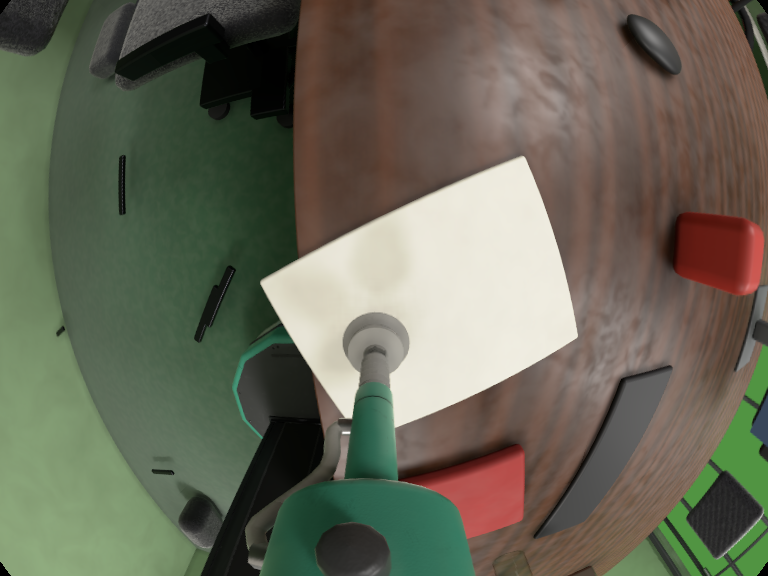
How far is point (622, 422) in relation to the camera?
26.0cm

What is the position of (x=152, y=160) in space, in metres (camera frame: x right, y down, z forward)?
(-1.018, -0.561, 0.867)

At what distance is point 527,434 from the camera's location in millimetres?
267

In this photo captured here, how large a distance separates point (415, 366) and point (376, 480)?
0.601 feet

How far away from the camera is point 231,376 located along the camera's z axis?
1107 millimetres

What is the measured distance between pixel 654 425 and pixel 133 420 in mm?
2408

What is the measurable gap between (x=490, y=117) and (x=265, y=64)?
0.932 metres

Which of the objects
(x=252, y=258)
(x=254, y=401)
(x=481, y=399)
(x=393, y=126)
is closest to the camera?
(x=393, y=126)

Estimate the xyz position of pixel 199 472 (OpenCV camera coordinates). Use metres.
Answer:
(-1.202, 1.202, 1.299)

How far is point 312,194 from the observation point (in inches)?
8.07

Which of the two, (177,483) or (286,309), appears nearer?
(286,309)

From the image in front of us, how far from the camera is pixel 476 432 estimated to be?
0.860 feet

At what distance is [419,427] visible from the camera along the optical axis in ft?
0.846

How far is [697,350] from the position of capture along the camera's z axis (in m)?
0.255

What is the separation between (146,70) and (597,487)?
1151 millimetres

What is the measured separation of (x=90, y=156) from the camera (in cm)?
82.2

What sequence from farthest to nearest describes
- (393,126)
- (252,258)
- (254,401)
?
1. (252,258)
2. (254,401)
3. (393,126)

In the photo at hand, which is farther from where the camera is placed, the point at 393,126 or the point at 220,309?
the point at 220,309

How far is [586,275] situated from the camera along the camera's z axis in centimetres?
22.3

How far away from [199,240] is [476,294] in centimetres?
111.7

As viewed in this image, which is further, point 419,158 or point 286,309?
point 286,309

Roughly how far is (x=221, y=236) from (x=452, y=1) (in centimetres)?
105.8

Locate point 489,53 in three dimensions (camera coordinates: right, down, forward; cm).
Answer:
(9.1, -20.3, 17.4)
